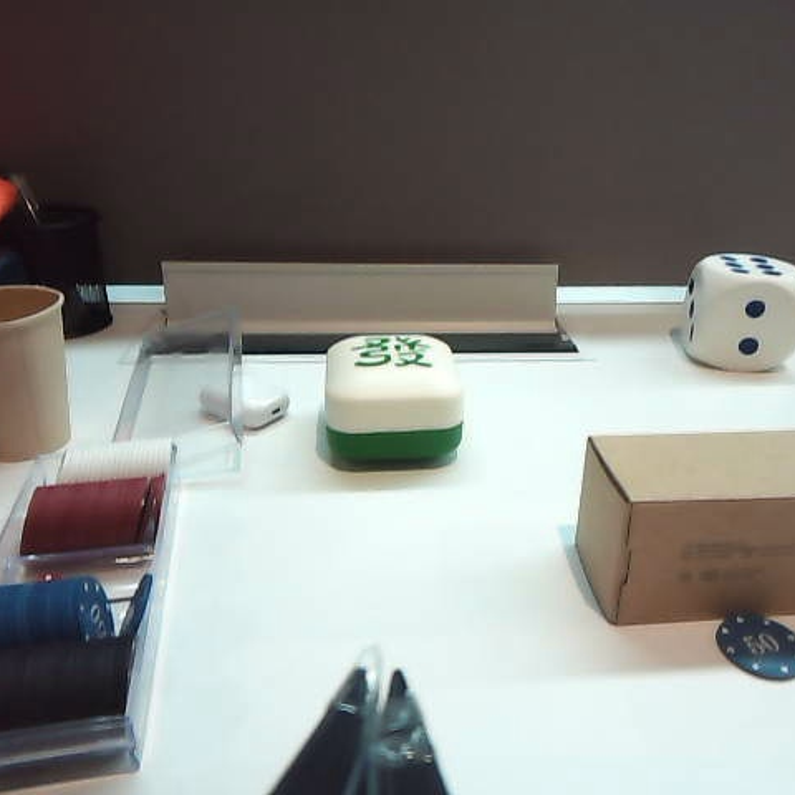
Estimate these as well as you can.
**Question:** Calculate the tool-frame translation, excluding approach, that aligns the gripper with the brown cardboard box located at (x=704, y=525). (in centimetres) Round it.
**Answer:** Move the gripper 12 centimeters right and 13 centimeters down.

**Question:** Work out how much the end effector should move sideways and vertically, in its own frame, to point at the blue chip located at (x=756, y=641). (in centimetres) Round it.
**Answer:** To line the gripper up with the blue chip located at (x=756, y=641) in its own frame, it should move 15 centimeters right and 18 centimeters down.

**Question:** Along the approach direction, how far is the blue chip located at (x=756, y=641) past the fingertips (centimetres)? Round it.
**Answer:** I'd say 18 centimeters.

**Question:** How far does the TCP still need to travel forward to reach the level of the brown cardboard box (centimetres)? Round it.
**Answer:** 20 centimeters more.

